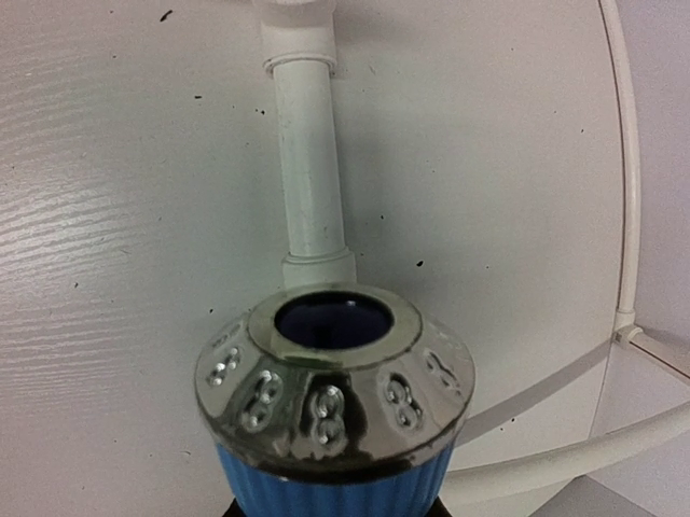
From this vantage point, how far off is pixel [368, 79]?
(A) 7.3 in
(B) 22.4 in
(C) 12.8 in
A
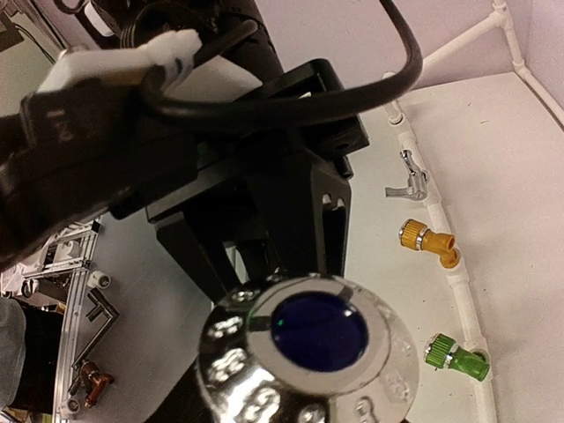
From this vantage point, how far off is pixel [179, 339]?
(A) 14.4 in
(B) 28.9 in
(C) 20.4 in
C
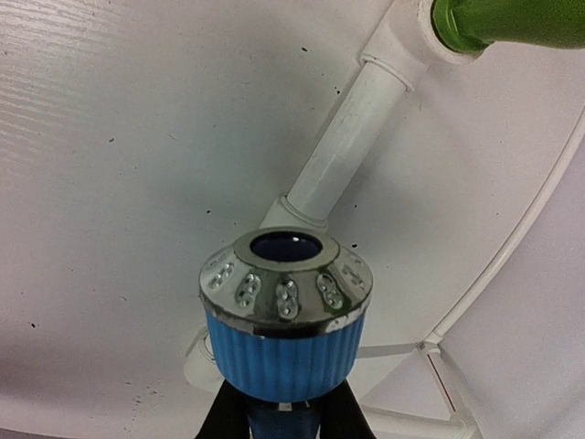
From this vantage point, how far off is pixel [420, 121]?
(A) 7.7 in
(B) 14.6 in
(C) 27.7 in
A
